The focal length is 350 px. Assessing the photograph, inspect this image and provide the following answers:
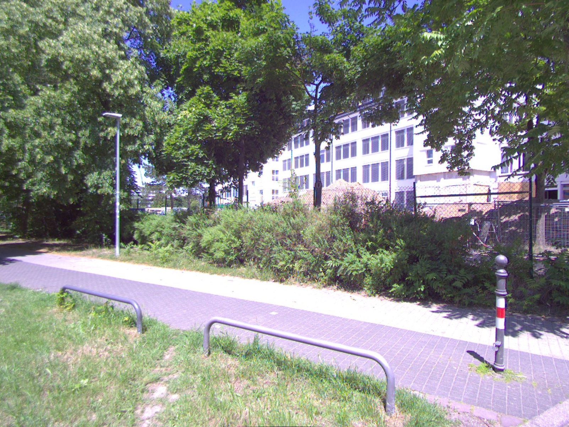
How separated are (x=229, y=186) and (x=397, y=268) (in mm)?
11748

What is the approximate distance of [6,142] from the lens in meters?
12.3

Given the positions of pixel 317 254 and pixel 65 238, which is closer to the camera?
pixel 317 254

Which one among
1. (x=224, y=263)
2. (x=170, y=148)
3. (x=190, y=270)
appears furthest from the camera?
(x=170, y=148)

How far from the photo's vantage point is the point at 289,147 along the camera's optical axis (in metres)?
71.8

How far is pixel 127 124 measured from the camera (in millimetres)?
12585

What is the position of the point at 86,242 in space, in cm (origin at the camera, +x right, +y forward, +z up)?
(-856, 1519, -120)

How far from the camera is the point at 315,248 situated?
7.50 metres

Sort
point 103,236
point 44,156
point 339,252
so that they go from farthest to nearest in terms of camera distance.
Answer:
point 103,236 > point 44,156 > point 339,252

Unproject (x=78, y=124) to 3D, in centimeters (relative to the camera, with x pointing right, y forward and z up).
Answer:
(-888, 1515, 367)

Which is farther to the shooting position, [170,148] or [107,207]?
[107,207]

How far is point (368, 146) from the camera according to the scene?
173 feet

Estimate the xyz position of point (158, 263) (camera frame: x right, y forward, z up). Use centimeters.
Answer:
(-357, 992, -136)

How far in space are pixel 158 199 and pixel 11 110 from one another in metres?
55.5

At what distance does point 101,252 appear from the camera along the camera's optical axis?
11.6 m

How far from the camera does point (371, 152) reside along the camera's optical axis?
52.1 m

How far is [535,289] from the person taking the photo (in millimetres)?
5994

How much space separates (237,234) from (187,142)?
11.2 feet

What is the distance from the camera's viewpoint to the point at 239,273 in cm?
837

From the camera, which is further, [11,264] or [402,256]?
[11,264]

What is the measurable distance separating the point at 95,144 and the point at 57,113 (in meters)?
1.65

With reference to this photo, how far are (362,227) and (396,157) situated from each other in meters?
43.6

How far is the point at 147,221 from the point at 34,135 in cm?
505
